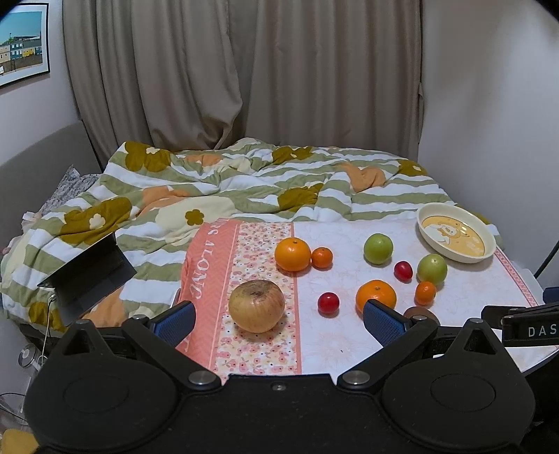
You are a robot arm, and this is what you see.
**Which of the brownish-yellow round fruit at <257, 303> or the red cherry tomato at <328, 301> would throw a shadow covering more area if both stood equally far from a single light?**
the brownish-yellow round fruit

**From the camera's view, the space between the large orange at <379, 290> and the brownish-yellow round fruit at <257, 303> lies on which side of the large orange at <379, 290>, left or right?**
left

**Viewed from the camera, which direction does the large orange at <379, 290> move if it trades places with the brownish-yellow round fruit at <257, 303>: left or right?**
left

**Which would be harder to squeeze onto a nearly full shelf, the red cherry tomato at <328, 301> or the brownish-yellow round fruit at <257, 303>?**
the brownish-yellow round fruit

